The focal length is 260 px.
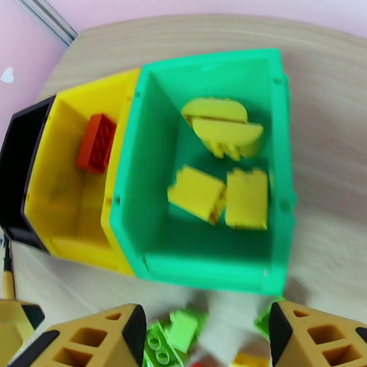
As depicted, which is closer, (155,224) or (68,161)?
(155,224)

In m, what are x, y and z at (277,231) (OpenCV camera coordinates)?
(0.052, 0.027, 0.134)

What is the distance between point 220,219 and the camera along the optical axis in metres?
0.223

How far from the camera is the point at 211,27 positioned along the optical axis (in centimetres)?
30.3

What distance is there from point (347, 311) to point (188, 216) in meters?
0.172

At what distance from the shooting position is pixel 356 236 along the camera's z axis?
17.5 centimetres

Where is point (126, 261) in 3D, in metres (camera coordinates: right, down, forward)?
(-0.047, 0.062, 0.196)

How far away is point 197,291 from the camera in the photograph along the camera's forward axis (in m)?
0.215

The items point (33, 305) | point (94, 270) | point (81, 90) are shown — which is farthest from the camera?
point (94, 270)

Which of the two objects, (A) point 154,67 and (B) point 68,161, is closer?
(A) point 154,67

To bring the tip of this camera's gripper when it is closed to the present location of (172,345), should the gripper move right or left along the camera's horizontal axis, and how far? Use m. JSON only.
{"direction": "left", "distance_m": 0.021}

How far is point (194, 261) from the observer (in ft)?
0.584

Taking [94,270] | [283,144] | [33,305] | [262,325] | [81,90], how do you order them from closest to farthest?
[283,144], [262,325], [33,305], [81,90], [94,270]

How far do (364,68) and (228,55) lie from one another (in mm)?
173

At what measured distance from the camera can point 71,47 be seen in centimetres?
44.3

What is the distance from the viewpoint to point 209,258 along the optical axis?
18.0 centimetres

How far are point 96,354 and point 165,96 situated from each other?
216 millimetres

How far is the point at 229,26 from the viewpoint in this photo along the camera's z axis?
29.2cm

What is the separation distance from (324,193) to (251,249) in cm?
8.1

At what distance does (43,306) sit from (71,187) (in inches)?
7.13

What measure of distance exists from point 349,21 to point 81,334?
0.373 meters

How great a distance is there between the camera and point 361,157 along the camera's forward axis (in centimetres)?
19.0

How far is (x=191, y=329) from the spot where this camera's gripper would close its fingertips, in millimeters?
110

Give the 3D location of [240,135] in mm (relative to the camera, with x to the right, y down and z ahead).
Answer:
(47, -39, 203)

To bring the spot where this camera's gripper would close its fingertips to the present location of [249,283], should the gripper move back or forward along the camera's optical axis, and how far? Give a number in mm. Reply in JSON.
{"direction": "forward", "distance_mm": 78}

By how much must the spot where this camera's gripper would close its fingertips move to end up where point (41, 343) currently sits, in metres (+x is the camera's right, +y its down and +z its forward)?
(-0.054, -0.004, -0.033)

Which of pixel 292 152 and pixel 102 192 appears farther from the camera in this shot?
pixel 102 192
